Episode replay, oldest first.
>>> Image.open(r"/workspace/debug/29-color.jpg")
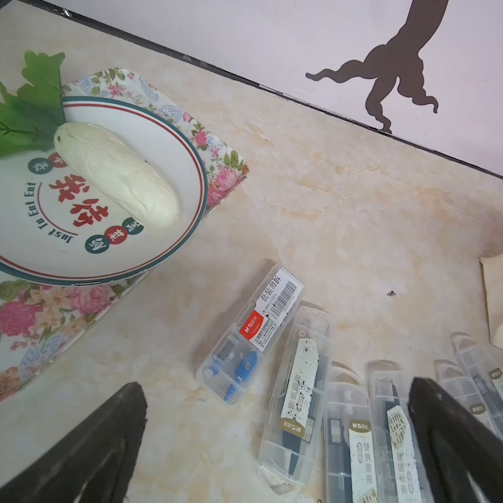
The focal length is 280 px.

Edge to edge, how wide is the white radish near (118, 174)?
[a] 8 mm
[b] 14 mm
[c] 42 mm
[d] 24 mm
c
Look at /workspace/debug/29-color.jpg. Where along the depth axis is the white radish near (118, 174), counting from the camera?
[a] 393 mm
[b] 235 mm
b
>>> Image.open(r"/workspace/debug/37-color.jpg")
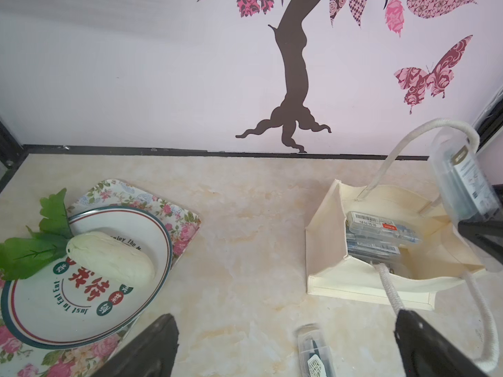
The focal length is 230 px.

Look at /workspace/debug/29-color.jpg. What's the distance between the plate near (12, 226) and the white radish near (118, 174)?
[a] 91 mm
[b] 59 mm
a
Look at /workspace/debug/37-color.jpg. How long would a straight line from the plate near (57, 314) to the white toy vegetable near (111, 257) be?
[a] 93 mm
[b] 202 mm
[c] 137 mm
a
